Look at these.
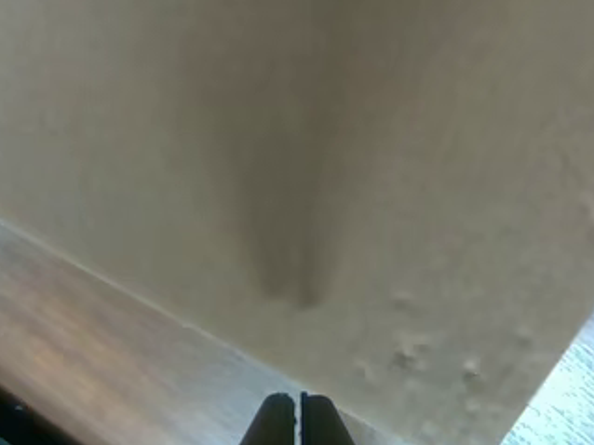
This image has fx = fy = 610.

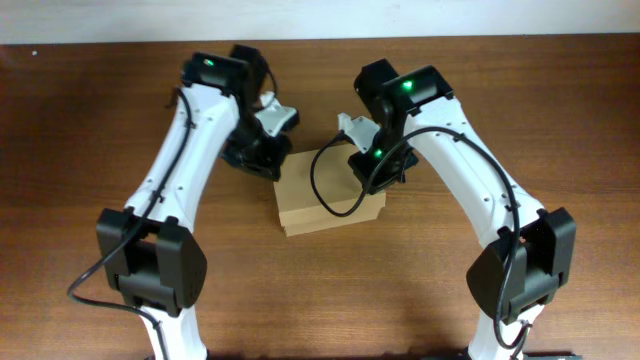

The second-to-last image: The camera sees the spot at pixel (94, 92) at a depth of 104 millimetres.
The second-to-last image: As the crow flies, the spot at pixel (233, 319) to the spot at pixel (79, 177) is 37 millimetres.
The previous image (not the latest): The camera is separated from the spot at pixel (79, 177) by 107 millimetres.
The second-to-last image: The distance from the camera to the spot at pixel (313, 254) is 105 millimetres.
